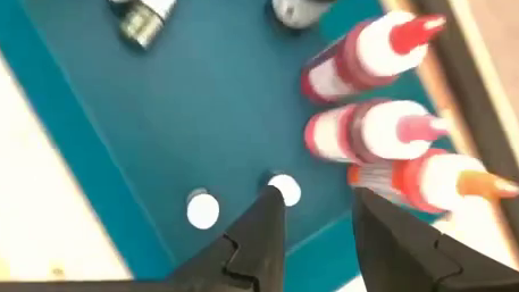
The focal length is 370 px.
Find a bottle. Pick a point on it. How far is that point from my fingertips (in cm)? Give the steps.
Where the fingertips would meet: pixel (319, 200), depth ≈ 10.9 cm
Bottle: pixel (362, 63), depth ≈ 18.4 cm
Ahead = object depth − fingertip depth = 18.4 − 10.9 = 7.5 cm
Right of the fingertips ≈ 2.9 cm
Down from the fingertips ≈ -5.5 cm
Total distance = √(ahead² + right² + down²) = √(7.5² + 2.9² + (-5.5)²) = 9.7 cm
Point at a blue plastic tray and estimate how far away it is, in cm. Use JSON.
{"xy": [173, 119], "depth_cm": 24.0}
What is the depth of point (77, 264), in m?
0.223
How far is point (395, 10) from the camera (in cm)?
28.6
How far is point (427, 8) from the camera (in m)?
0.288
